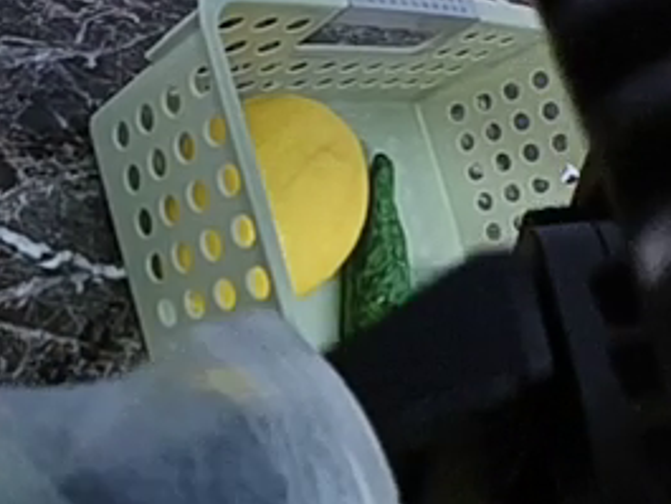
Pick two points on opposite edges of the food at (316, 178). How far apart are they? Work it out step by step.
Real size ≈ 6.0 cm
Edge pixels: (293, 94), (340, 267)
Size in the image = √((340 - 293)² + (267 - 94)²) = 179 px
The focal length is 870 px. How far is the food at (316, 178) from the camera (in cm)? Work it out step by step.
Depth = focal length · real size / size in the image = 870 · 6.0 / 179 = 29.2 cm
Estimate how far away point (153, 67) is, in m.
0.258
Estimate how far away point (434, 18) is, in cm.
30.3
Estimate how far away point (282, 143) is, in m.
0.268
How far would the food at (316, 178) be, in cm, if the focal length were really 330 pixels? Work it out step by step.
Depth = focal length · real size / size in the image = 330 · 6.0 / 179 = 11.1 cm
